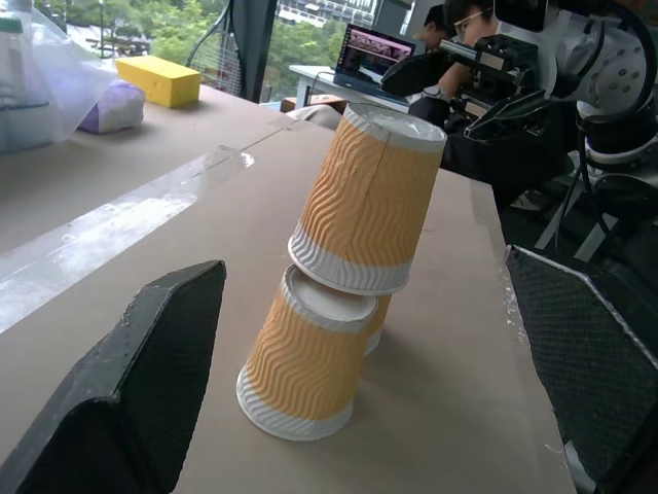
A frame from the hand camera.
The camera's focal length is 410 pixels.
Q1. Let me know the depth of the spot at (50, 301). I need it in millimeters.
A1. Close to 263 mm.

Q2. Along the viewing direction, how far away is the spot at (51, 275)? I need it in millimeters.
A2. Maybe 282 mm.

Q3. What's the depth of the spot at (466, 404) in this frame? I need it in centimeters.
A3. I'd estimate 28.4 cm.

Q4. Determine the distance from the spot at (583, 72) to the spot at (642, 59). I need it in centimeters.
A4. I'd say 4.0 cm.

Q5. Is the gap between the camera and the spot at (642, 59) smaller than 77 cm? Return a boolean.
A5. true

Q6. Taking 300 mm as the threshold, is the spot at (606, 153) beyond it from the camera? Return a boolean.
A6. true

